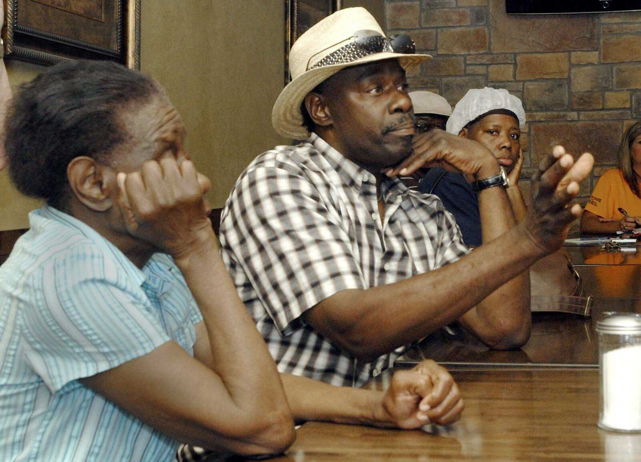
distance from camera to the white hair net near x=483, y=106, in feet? Roughly 12.2 feet
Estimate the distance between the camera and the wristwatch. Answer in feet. Roughly 8.0 feet
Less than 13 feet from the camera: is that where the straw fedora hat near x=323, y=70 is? Yes
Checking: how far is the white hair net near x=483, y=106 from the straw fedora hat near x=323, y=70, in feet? Roughly 4.8 feet
